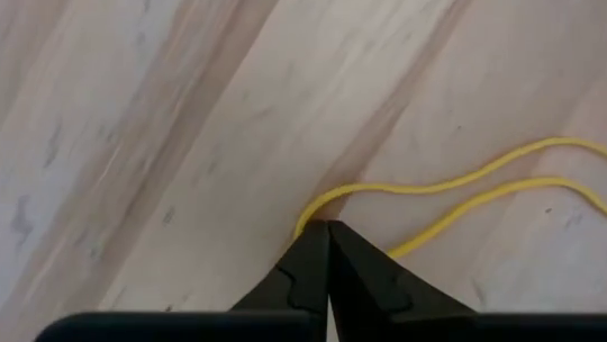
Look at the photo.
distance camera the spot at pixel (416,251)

About 11.2 centimeters.

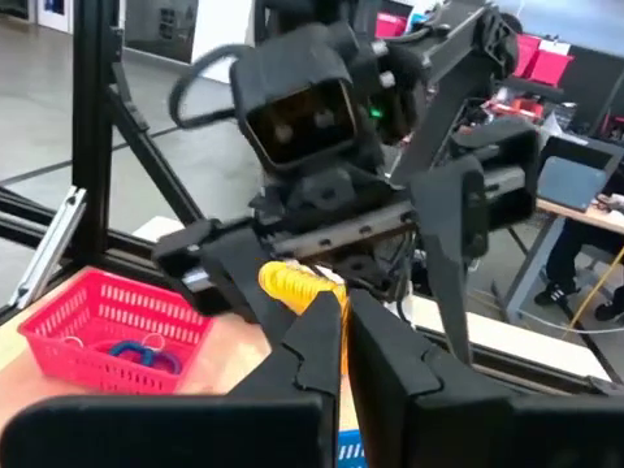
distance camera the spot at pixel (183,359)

About 43.6 centimeters.

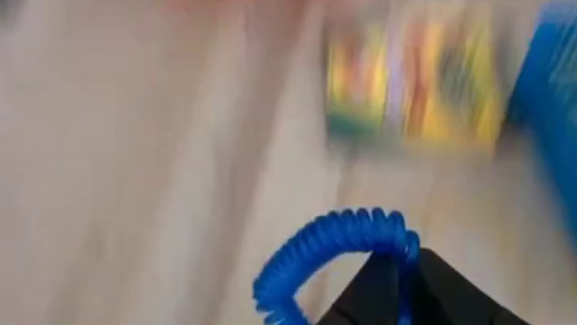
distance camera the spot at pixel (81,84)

About 26.0 centimeters.

